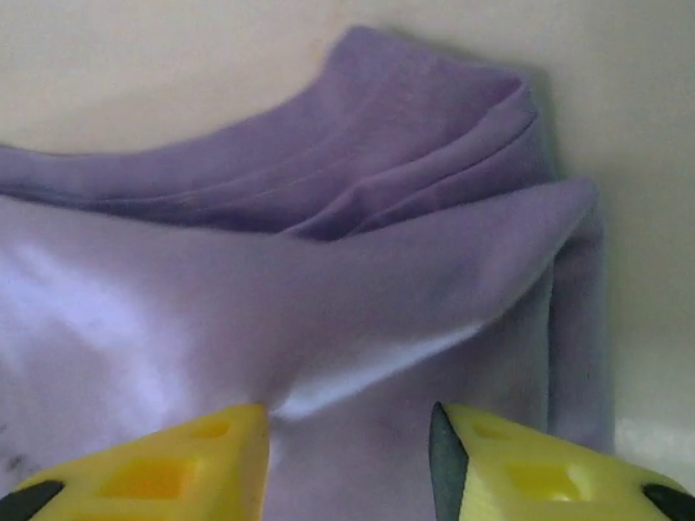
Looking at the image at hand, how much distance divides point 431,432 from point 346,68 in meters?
0.07

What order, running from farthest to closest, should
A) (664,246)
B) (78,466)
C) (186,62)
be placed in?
(186,62)
(664,246)
(78,466)

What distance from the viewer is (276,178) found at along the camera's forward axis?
11.7cm

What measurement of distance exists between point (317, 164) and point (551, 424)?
0.07m

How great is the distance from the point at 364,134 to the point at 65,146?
4.37 inches

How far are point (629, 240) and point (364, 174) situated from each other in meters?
0.05

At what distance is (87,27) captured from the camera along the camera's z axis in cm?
13.8

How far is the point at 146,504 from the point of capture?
5.9 cm

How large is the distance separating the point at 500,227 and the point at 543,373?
0.03 m

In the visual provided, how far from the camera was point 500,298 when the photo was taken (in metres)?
0.08

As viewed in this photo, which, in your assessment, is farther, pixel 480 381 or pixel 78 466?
pixel 480 381

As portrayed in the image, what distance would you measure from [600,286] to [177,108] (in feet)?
0.36

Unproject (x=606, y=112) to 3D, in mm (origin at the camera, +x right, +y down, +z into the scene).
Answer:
(44, -25, 85)

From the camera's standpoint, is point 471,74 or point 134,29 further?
point 134,29

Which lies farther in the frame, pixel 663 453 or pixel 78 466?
pixel 663 453

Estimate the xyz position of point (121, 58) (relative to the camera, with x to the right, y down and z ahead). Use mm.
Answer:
(-61, -55, 135)

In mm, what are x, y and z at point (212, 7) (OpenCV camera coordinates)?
(-32, -59, 116)

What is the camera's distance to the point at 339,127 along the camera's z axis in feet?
0.35

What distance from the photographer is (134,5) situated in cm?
12.7

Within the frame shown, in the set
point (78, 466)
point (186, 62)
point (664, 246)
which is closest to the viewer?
point (78, 466)

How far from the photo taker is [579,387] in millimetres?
98

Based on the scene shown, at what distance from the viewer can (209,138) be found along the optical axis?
12.7 cm

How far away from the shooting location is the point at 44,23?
0.478 ft
